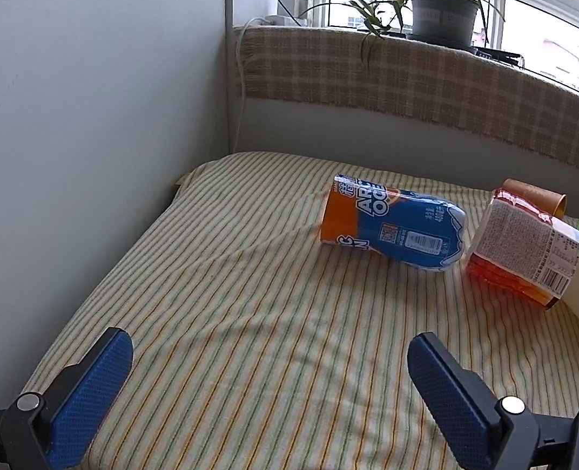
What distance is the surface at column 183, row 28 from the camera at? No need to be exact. 38 cm
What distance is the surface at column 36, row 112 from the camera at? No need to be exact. 21 cm
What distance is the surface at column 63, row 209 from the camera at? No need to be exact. 27 cm
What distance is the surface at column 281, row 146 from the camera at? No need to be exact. 59 cm
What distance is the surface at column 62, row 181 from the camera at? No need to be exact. 26 cm
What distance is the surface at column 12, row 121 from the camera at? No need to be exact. 19 cm
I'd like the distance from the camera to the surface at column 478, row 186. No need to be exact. 52 cm
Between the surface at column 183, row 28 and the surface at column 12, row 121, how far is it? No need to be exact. 29 cm
